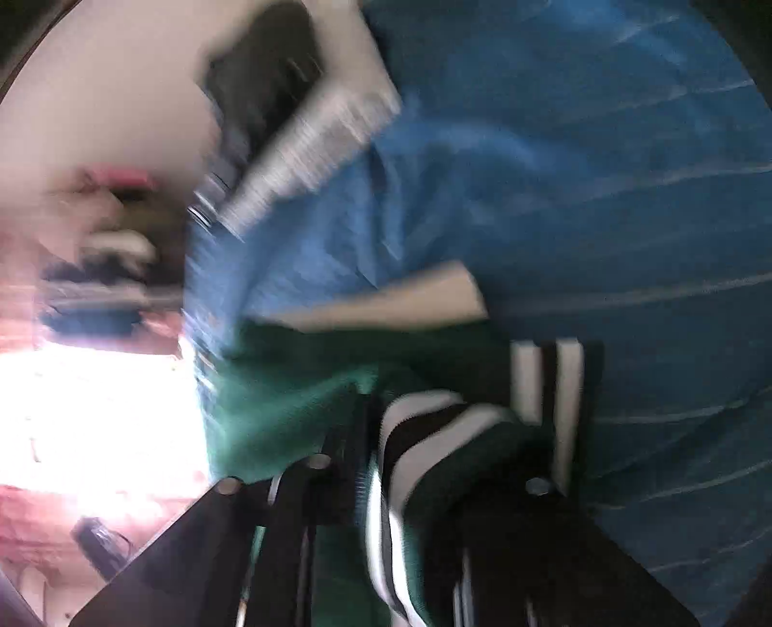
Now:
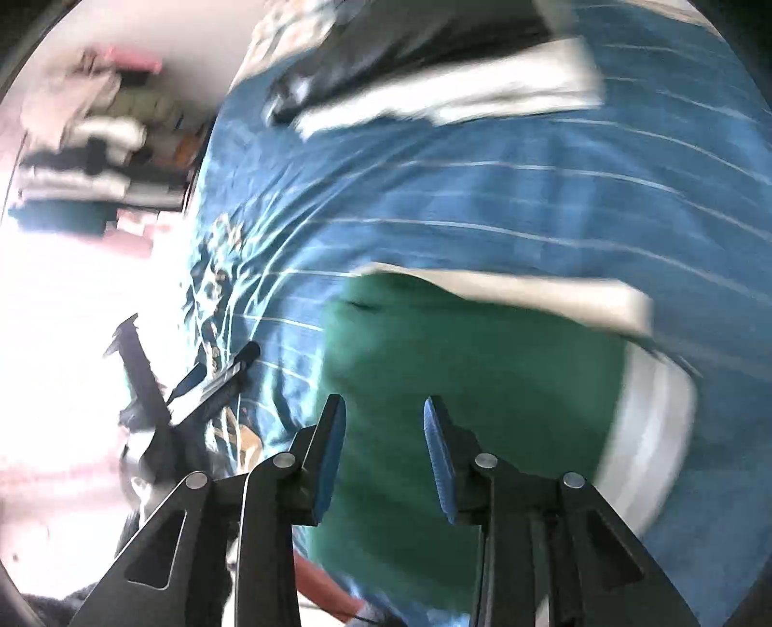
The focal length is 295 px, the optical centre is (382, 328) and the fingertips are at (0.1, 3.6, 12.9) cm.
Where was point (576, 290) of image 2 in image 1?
[402, 295]
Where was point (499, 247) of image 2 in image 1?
[346, 276]
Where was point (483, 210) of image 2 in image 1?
[332, 246]
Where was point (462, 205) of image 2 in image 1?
[320, 248]
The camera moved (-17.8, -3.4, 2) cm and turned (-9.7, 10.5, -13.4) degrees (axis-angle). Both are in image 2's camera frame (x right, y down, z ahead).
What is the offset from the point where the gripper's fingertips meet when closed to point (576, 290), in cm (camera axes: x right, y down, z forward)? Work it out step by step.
Match in image 1: (402, 295)
Lens distortion: too large to triangulate
Estimated depth ≈ 19.8 cm
Right of the camera ≈ 15.5 cm
Down from the camera ≈ -3.0 cm
From the fingertips = (right, down, depth) − fingertips = (15.5, -3.0, 19.8) − (0.1, 3.6, 12.9) = (15.4, -6.6, 6.9) cm
Between the fingers? no
